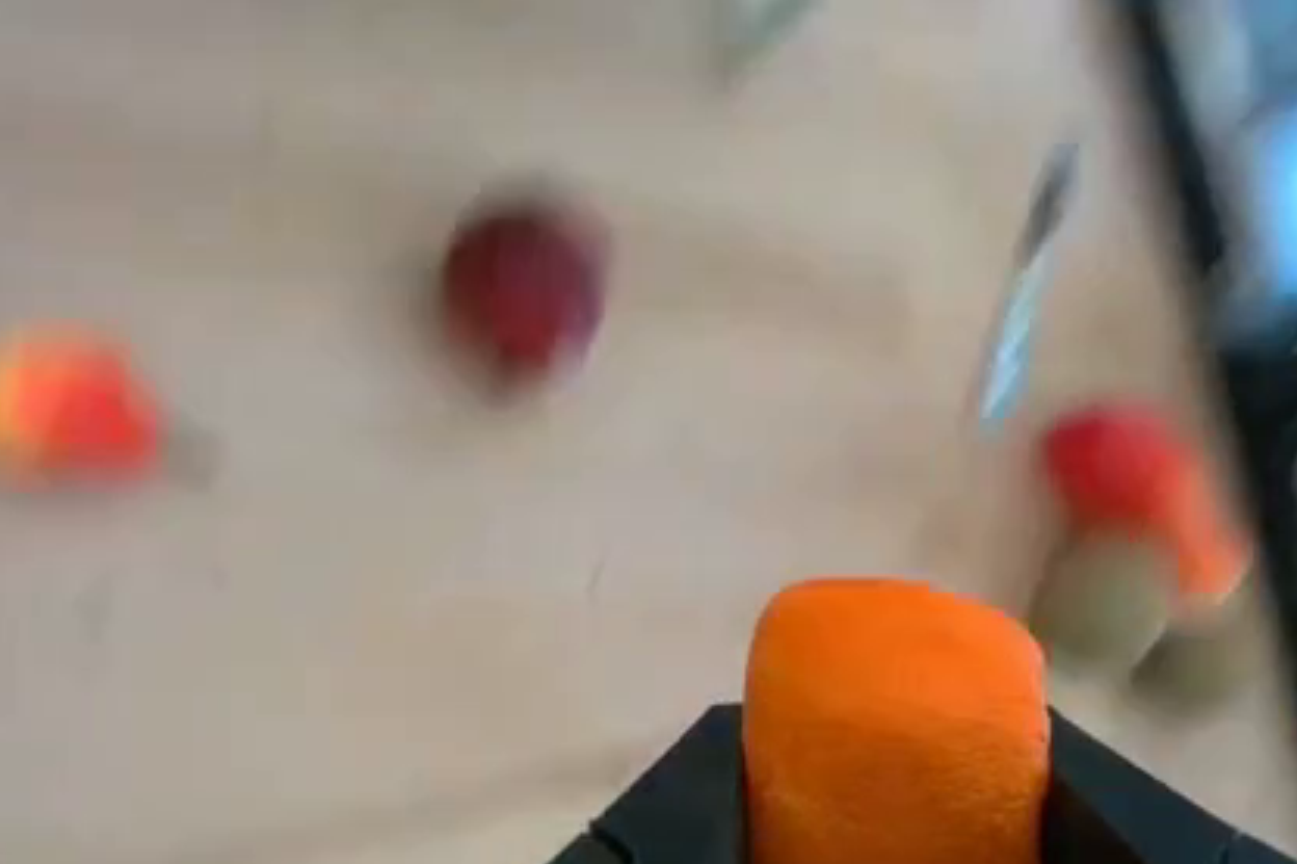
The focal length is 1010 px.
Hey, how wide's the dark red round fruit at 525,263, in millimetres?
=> 45 millimetres.
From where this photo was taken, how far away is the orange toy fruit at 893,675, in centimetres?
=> 8.9 centimetres.
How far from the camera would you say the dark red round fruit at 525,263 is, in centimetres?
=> 28.0 centimetres.
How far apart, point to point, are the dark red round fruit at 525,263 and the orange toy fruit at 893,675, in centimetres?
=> 22.7 centimetres.
